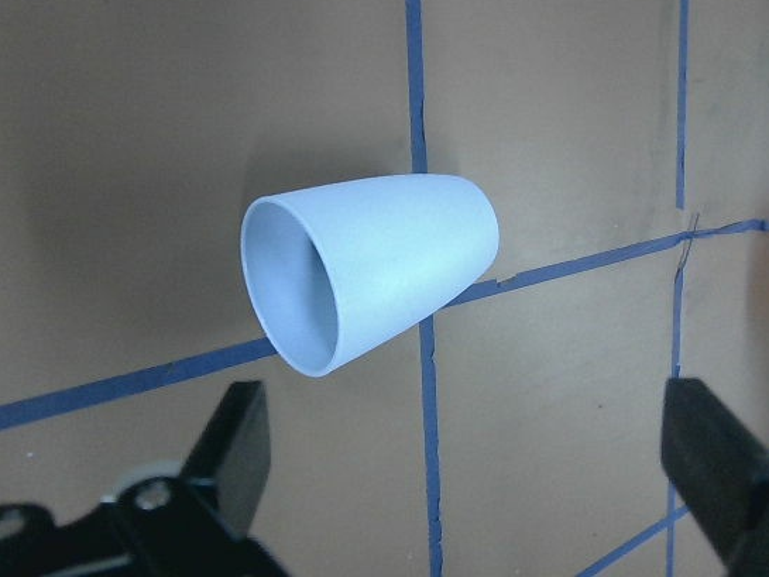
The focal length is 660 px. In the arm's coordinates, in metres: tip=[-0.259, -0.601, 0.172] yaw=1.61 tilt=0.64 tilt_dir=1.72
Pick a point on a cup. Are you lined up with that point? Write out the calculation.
Cup: pixel (353, 260)
Spot straight below the gripper: (215, 278)
Offset right in the image ≈ 0.033 m
Offset up in the image ≈ 0.015 m
Image right, in the arm's axes = (cos(yaw), sin(yaw)) = (cos(1.61), sin(1.61)) = (-0.039, 0.999)
Image up, in the arm's axes = (-sin(yaw), cos(yaw)) = (-0.999, -0.039)
Move = offset right × image right + offset up × image up = 0.033 × (-0.039, 0.999) + 0.015 × (-0.999, -0.039) = (-0.016, 0.032) m
New position = tip + move = (-0.259, -0.601) + (-0.016, 0.032) = (-0.275, -0.569) m
Length of the move = √((-0.016)² + 0.032²) = 0.036 m
Lined up (within 0.02 m)? 0.036 ≥ 0.02, so no
